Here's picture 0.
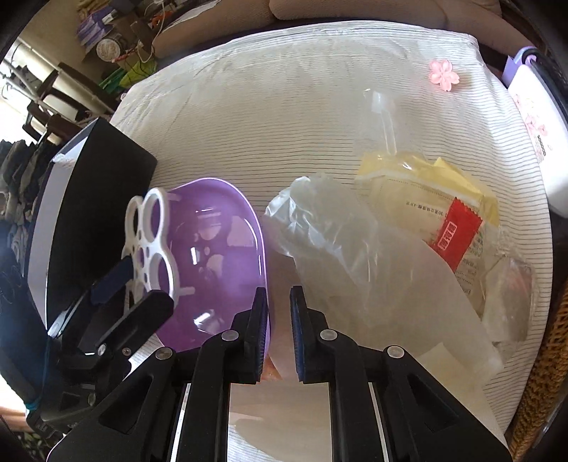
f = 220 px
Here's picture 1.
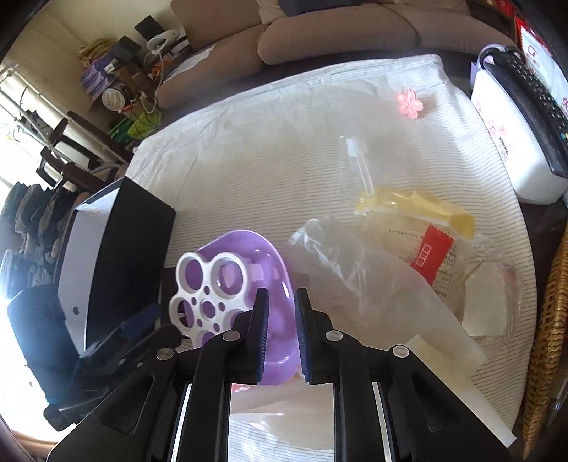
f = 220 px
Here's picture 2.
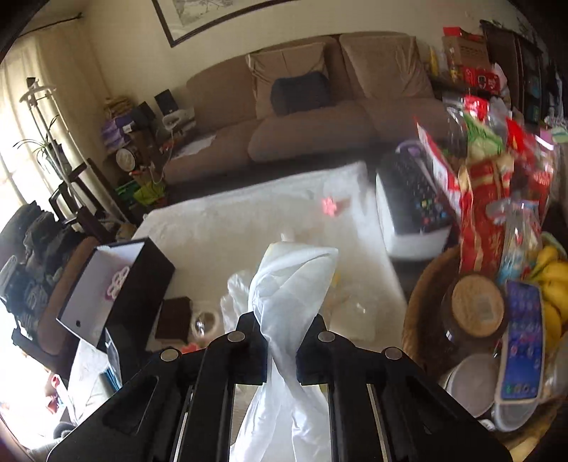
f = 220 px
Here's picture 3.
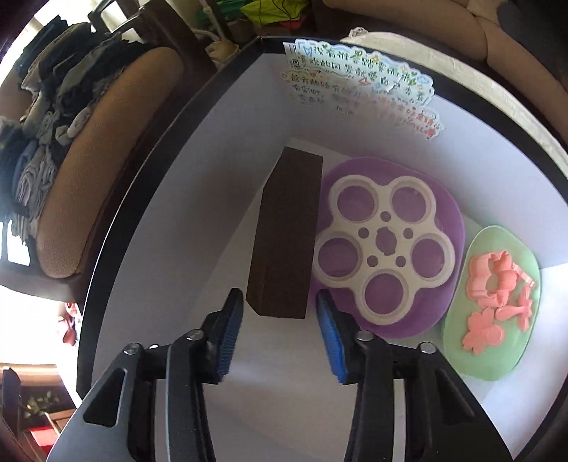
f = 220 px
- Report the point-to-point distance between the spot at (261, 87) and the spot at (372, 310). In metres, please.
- 0.177 m
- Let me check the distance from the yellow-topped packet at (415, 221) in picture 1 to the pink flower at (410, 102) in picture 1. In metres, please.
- 0.212 m
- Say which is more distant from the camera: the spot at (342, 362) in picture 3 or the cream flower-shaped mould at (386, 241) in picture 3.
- the cream flower-shaped mould at (386, 241) in picture 3
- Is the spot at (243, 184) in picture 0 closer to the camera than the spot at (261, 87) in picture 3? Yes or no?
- no
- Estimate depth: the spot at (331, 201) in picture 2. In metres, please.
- 0.486 m
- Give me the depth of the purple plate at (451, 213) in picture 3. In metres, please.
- 0.133 m
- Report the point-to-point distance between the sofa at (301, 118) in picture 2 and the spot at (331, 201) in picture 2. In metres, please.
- 0.844 m
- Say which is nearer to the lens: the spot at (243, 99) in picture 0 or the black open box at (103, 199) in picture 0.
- the black open box at (103, 199) in picture 0
